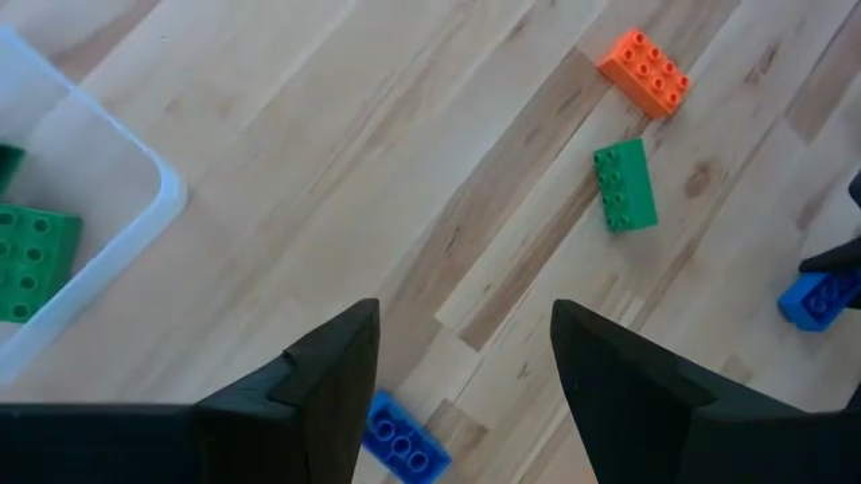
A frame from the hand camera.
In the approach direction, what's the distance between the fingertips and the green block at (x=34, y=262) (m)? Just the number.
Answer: 0.123
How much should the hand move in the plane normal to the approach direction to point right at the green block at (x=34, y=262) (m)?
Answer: 0.231 to the left and 0.035 down
